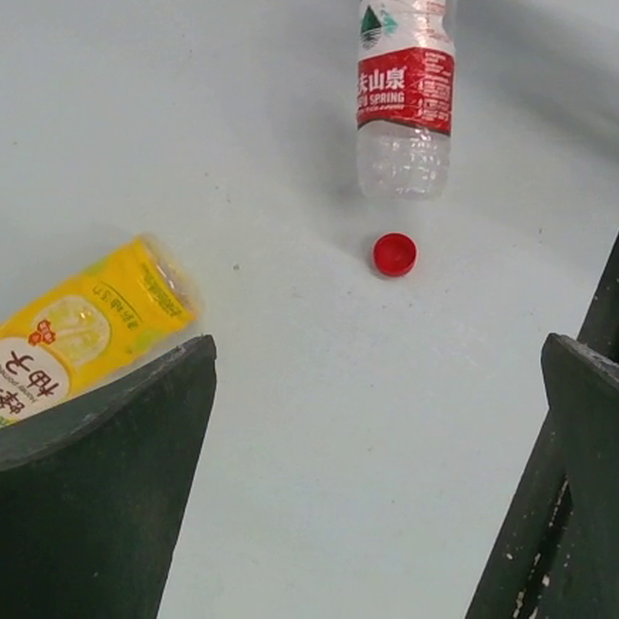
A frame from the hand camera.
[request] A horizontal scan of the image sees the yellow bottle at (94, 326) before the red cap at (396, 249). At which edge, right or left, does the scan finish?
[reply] right
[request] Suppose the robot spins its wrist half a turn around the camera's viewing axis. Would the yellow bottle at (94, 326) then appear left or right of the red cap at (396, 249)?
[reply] right
